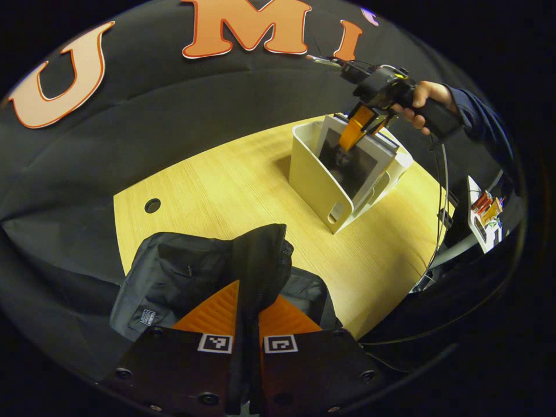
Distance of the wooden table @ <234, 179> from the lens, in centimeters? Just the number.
60.7

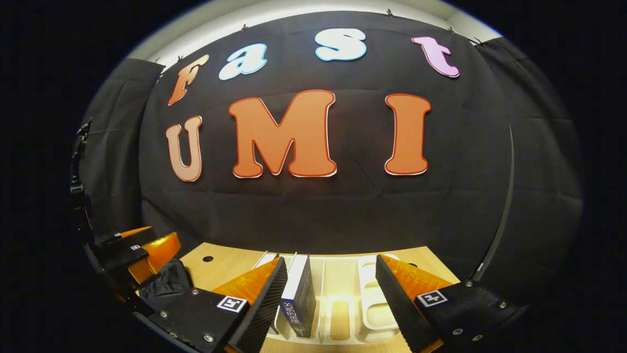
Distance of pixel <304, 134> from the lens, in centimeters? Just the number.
49.2

